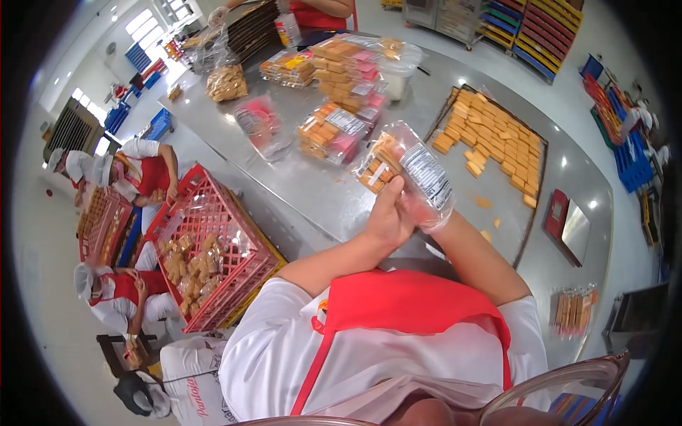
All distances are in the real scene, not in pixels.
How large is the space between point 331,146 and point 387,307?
35.4 centimetres

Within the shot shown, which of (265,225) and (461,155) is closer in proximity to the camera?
(461,155)

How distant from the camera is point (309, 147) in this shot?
485mm

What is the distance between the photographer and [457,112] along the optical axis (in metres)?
0.444

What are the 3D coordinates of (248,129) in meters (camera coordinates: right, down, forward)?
(-0.232, -0.204, 0.456)

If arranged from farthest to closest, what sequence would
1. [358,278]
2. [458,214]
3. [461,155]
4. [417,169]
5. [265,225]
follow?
[265,225]
[461,155]
[358,278]
[458,214]
[417,169]

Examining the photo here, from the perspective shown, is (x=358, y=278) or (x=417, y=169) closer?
(x=417, y=169)

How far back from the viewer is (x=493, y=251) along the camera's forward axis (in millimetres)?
261

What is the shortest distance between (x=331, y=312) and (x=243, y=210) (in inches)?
50.38

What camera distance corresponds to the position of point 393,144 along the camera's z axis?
0.864ft

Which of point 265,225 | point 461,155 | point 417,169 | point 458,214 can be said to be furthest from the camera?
point 265,225

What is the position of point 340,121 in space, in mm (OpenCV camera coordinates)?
(-11, -199, 436)

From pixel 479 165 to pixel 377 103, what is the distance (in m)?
0.270

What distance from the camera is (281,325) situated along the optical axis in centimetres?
21.3

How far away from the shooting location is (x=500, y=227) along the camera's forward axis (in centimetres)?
37.0

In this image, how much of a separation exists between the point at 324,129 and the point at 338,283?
0.314m

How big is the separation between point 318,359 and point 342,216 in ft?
1.081

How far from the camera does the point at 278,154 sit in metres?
0.542

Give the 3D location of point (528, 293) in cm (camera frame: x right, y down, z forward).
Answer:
(29.8, 12.7, 24.3)

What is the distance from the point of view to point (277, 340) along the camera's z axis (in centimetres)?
19.1

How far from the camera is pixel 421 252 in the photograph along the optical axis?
16.79 inches

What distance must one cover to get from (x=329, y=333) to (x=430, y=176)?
0.216 metres
